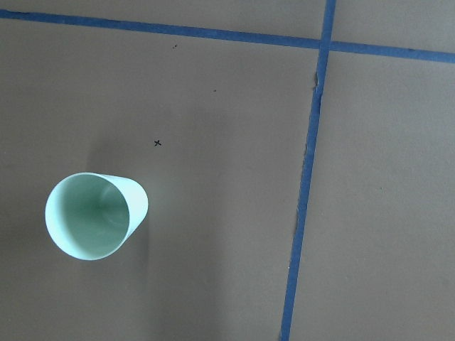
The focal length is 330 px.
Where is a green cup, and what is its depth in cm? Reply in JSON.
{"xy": [95, 209], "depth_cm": 35.8}
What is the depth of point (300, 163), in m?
0.353
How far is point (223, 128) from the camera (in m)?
0.357
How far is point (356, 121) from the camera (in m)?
0.348
